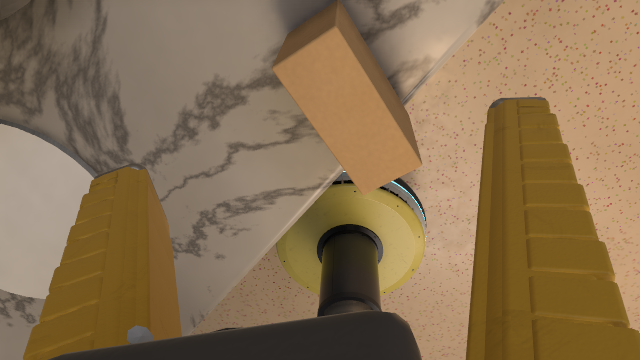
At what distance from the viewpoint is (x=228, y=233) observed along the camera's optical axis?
1.767 feet

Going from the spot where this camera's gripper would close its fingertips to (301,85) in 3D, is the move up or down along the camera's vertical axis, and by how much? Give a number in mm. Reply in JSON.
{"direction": "up", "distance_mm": 64}

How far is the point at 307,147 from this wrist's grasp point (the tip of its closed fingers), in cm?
30.5

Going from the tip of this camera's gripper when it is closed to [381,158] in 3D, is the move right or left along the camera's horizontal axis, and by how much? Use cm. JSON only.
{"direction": "right", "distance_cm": 5.0}

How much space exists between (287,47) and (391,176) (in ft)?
0.431

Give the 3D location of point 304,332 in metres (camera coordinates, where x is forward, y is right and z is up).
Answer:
(0.034, -0.001, -0.011)

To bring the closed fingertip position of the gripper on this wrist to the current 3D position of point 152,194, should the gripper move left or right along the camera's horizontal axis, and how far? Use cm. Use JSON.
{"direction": "left", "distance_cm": 5.8}

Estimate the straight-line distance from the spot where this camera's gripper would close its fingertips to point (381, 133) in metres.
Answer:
0.189

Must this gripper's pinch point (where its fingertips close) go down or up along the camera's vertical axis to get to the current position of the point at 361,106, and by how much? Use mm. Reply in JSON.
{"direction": "up", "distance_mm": 50}

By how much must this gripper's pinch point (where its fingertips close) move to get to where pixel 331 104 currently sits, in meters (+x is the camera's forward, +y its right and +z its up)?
(0.170, 0.009, 0.051)

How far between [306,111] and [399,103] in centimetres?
11.5

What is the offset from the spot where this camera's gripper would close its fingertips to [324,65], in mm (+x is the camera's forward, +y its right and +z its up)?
(155, 4, 76)

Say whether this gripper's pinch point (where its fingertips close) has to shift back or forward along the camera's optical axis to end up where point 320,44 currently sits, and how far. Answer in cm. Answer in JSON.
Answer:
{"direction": "forward", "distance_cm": 14.8}

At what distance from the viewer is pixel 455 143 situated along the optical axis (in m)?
1.450

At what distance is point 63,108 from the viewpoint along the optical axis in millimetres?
465

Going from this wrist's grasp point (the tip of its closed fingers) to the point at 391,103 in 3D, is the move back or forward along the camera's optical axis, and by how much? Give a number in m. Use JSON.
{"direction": "forward", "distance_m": 0.201}

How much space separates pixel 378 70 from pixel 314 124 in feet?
0.300

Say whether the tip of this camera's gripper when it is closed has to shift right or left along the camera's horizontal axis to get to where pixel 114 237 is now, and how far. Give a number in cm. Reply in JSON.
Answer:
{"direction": "left", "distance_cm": 5.3}

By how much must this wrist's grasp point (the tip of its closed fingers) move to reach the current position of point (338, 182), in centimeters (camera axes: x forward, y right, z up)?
(119.7, 5.6, -1.3)

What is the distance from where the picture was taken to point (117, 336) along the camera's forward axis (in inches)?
3.36
